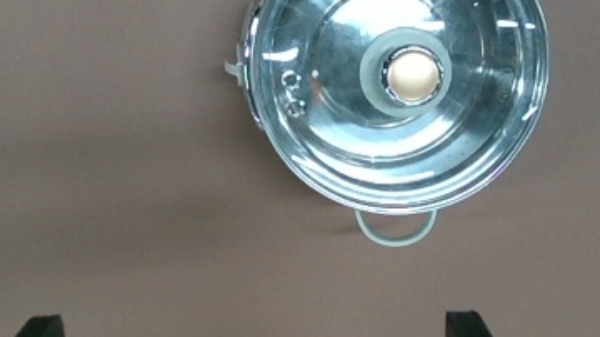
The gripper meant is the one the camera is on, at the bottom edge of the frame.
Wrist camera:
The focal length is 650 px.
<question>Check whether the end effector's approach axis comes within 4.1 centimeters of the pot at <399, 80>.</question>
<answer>No.</answer>
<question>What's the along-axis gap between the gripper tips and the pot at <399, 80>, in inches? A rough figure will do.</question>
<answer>Still 12 inches.</answer>
